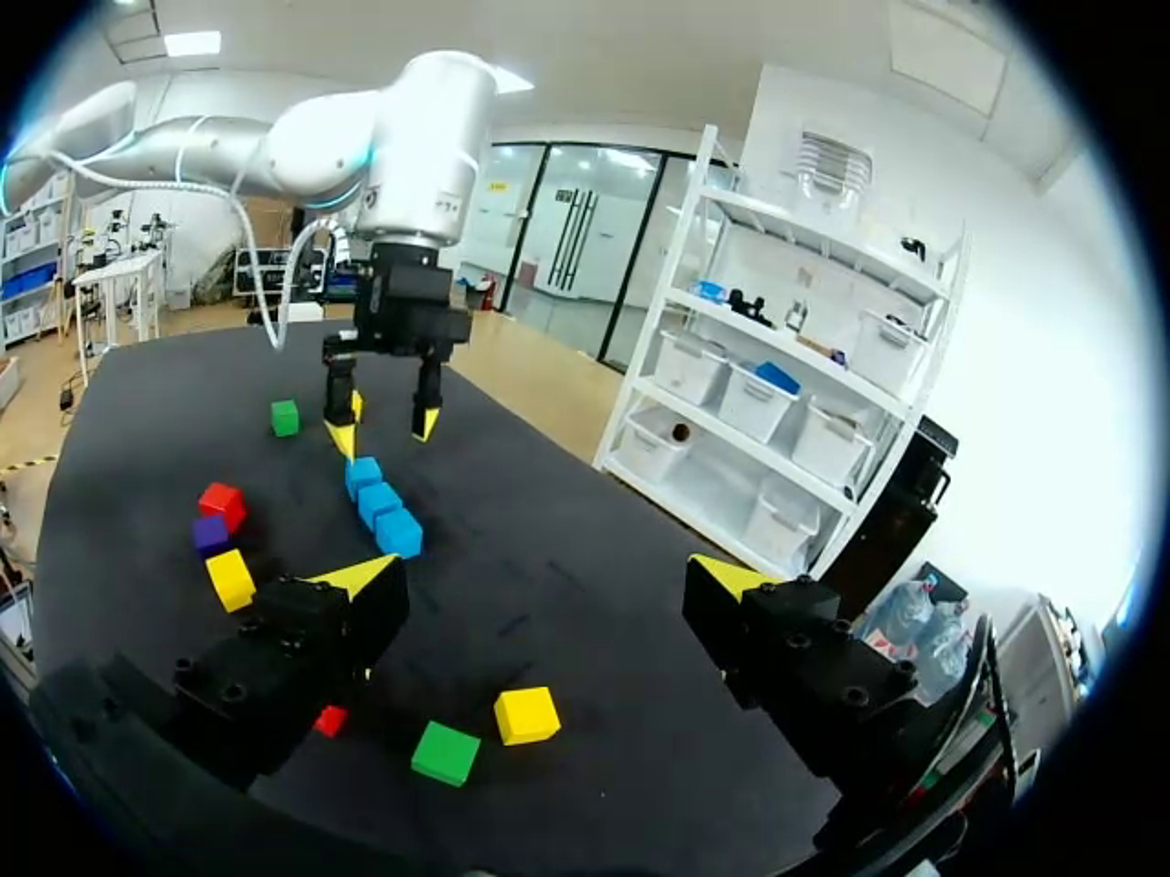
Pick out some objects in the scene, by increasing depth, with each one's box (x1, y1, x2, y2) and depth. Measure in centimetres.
yellow cube: [494, 687, 561, 745]; 17.9 cm
blue cube: [375, 508, 422, 559]; 28.0 cm
blue cube: [356, 482, 402, 534]; 30.0 cm
blue cube: [346, 457, 384, 501]; 32.5 cm
green cube: [271, 400, 300, 437]; 35.7 cm
white plastic bin: [792, 396, 874, 488]; 116.2 cm
white metal shelf: [665, 289, 910, 420]; 125.2 cm
white metal shelf: [634, 378, 856, 513]; 129.6 cm
white plastic bin: [744, 479, 821, 566]; 130.7 cm
white plastic bin: [718, 362, 797, 444]; 132.0 cm
white plastic bin: [654, 329, 728, 406]; 146.2 cm
white plastic bin: [616, 407, 697, 482]; 160.3 cm

